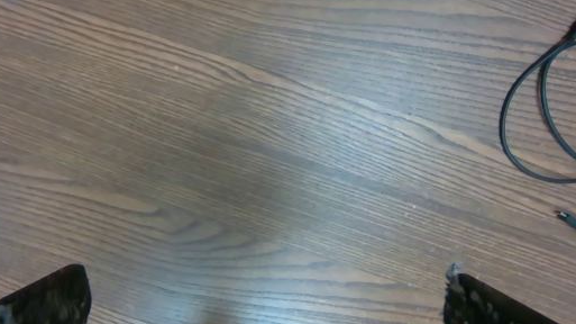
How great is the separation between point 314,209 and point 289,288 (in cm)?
8.6

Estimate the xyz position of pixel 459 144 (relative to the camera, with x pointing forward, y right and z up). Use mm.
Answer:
(367, 170, 17)

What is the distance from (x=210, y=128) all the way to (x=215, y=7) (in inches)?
4.65

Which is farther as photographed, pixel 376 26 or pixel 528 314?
pixel 376 26

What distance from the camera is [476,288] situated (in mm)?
86

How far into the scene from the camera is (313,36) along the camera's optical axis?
0.356m

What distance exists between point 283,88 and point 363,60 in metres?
0.082

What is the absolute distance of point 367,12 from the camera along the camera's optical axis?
1.166 feet

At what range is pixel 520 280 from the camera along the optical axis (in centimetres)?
38.0

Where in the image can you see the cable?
[503, 125]

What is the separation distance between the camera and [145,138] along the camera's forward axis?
0.359 m

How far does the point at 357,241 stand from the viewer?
373 millimetres

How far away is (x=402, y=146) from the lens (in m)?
0.366

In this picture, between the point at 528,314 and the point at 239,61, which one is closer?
the point at 528,314

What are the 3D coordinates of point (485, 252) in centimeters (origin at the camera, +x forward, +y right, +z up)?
(37.7, 20.0, -9.2)

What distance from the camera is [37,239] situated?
36.4 cm

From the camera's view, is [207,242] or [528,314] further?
[207,242]

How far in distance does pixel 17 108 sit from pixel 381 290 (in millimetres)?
413
